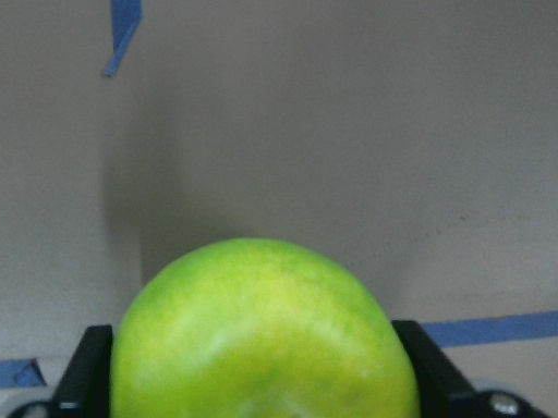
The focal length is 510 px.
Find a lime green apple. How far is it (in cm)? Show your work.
Location: (256, 328)
Edge pixels: (118, 328), (391, 328)
Apparent size = 391 - 118 = 273 px
Physical size ~ 7.2 cm
Distance from the camera = focal length * physical size / apparent size = 510 * 7.2 / 273 = 13.5 cm
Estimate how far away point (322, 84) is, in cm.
17.4
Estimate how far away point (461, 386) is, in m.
0.11
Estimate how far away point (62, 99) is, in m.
0.17
